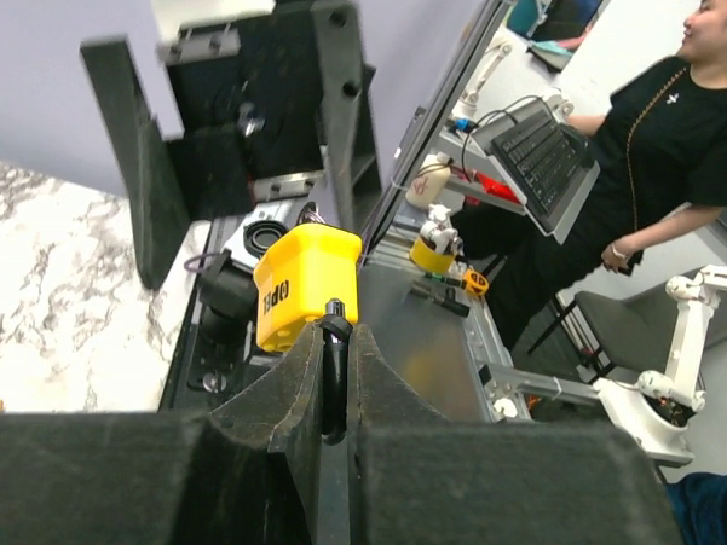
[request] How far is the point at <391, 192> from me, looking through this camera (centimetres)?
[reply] 86.6 cm
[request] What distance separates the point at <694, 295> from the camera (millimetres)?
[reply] 839 mm
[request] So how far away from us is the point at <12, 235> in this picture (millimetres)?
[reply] 664 mm
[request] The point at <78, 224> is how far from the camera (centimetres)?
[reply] 72.9 cm
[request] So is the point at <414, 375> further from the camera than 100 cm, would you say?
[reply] Nope
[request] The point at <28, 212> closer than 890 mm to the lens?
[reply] Yep
